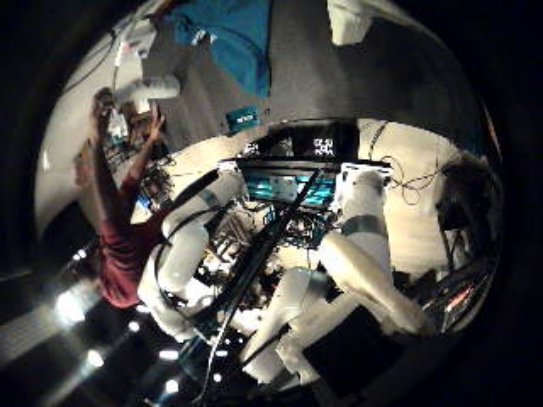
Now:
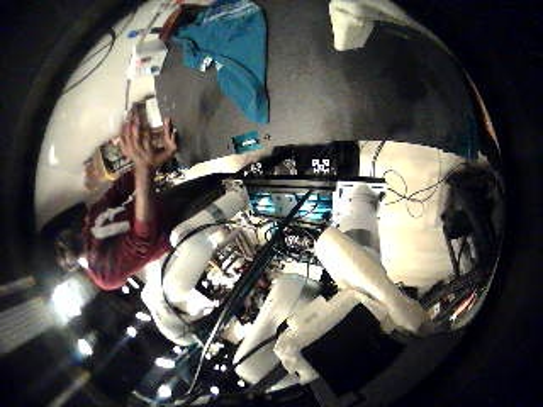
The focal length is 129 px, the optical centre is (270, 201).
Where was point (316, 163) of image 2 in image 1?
[318, 143]
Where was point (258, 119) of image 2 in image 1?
[258, 91]
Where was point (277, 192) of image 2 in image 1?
[275, 174]
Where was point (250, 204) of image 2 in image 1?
[245, 188]
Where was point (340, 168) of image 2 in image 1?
[339, 152]
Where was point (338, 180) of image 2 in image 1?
[342, 163]
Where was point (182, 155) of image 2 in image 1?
[171, 138]
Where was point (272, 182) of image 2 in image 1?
[270, 163]
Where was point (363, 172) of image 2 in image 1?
[363, 155]
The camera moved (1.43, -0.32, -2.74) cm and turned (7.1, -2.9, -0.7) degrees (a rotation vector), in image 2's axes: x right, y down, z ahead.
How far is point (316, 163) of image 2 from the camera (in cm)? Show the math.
In image 1: (318, 143)
Lens distortion: small
Corrected for the turn = (318, 143) rotated by (-7.1, 2.9, 0.7) degrees = (324, 161)
Parallax in x = 324 - 316 = 8 px, too small to triangulate
Depth: about 36.0 cm
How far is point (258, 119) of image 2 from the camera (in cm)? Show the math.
In image 1: (258, 91)
Lens distortion: too large to triangulate
Depth: about 24.2 cm
